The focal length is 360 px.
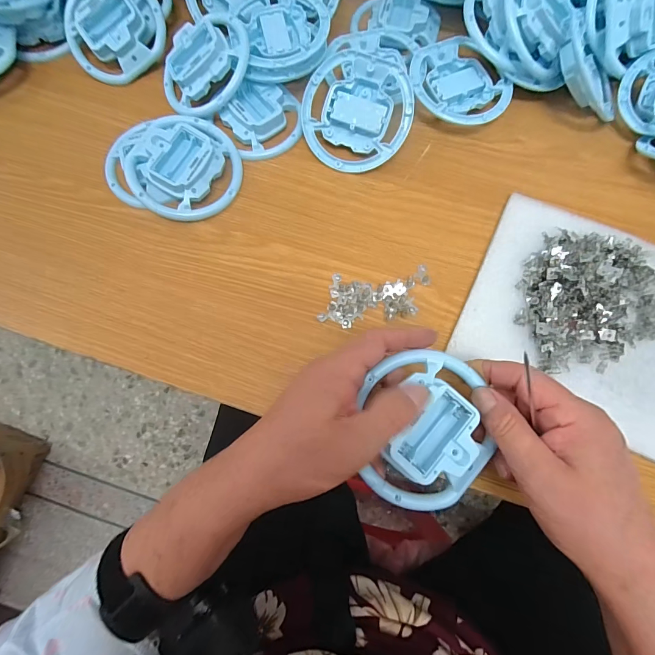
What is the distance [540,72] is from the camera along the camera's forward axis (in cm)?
36.1

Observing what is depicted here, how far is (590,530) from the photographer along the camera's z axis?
187 mm

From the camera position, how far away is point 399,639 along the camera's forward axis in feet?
0.932

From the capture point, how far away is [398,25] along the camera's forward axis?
0.392m

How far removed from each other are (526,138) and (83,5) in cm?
47.8

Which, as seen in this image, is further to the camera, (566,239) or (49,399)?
(49,399)

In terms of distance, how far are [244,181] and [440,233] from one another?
200 millimetres

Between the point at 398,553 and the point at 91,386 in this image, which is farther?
the point at 91,386

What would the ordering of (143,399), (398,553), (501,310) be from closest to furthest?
1. (501,310)
2. (398,553)
3. (143,399)

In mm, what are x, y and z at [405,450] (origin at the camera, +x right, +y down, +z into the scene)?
(50, 80, 231)

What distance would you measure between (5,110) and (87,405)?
3.087ft

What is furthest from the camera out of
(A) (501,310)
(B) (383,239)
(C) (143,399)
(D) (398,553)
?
(C) (143,399)

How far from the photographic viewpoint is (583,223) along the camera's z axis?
331mm

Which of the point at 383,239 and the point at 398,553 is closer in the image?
the point at 383,239

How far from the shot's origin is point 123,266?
33.1 centimetres

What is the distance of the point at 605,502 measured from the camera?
0.186 meters

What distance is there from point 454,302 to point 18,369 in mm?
1374

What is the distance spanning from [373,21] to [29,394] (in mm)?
1353

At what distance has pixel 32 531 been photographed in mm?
1019

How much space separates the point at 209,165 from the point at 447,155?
0.236 metres

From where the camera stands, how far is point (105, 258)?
0.334m

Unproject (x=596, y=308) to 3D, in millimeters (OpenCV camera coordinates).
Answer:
(226, -16, 299)

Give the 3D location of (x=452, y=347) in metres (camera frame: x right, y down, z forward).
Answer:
(0.105, 0.017, 0.299)
